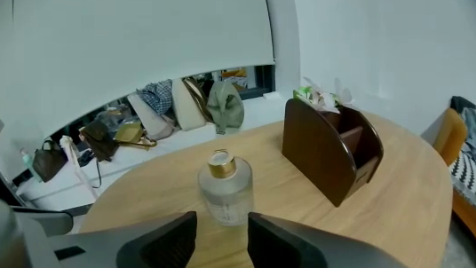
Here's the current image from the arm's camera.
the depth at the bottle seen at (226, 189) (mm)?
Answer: Roughly 134 millimetres.
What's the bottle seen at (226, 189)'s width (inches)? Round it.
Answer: Roughly 2 inches.
